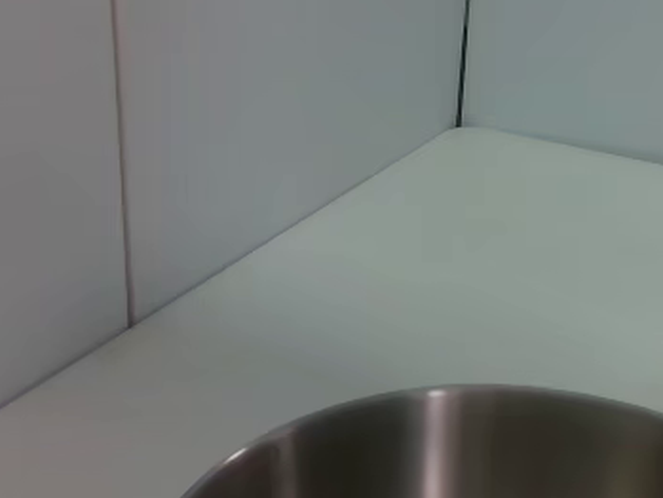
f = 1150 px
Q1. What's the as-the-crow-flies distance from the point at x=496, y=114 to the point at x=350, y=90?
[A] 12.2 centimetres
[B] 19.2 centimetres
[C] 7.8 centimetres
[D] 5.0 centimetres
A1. [B]

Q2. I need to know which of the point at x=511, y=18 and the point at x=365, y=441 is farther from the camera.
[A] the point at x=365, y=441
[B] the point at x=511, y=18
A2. [B]

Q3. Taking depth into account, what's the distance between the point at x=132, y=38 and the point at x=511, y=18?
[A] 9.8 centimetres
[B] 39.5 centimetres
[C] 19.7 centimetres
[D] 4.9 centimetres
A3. [B]

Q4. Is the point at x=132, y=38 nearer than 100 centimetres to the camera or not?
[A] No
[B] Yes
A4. [B]

